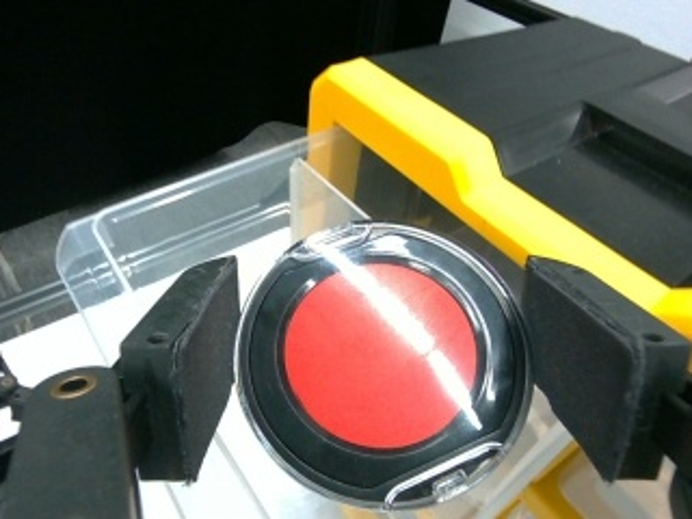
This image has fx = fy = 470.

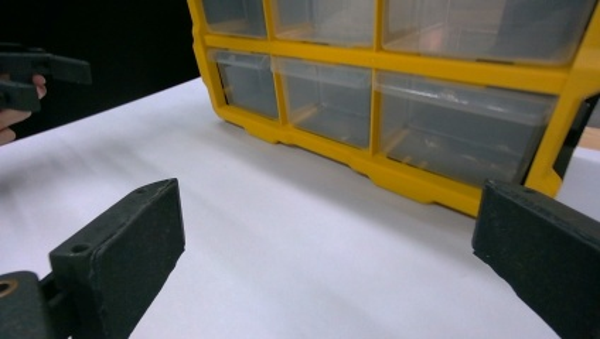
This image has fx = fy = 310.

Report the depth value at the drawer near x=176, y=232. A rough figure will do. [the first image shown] 15 cm
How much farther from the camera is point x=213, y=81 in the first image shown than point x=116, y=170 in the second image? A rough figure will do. 105 cm
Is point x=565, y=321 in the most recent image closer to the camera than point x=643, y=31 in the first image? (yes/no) yes
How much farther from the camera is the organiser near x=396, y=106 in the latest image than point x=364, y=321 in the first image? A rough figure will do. 17 cm
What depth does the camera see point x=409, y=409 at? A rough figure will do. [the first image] 8 cm
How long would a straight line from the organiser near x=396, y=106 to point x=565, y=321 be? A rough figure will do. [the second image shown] 20 cm
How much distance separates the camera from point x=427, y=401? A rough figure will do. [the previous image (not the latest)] 8 cm
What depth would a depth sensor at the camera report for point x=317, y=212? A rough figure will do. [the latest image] 27 cm
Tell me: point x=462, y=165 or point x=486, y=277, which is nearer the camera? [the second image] point x=486, y=277
